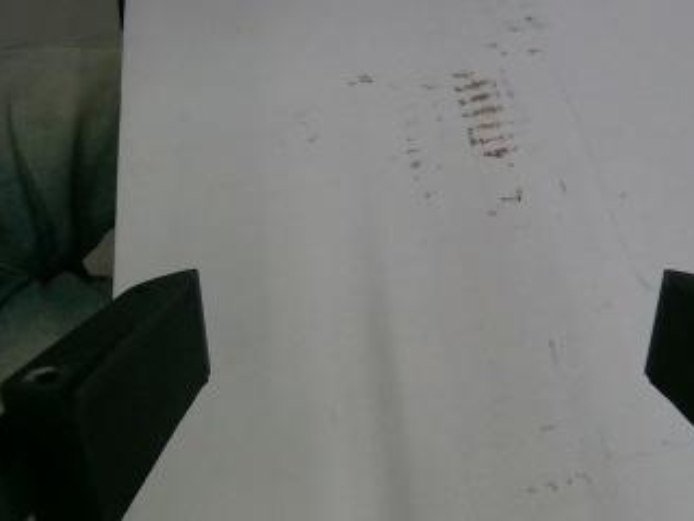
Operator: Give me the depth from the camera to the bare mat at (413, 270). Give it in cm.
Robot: Close to 27.2 centimetres.
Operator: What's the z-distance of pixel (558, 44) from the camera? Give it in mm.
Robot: Estimated at 331 millimetres.
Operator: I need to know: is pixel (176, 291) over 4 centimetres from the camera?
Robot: Yes.
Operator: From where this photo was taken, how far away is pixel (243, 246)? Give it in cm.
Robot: The depth is 28.0 centimetres.
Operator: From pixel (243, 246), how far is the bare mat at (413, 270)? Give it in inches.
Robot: It's about 3.9 inches.
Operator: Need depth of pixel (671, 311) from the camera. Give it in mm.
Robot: Maybe 85 millimetres.
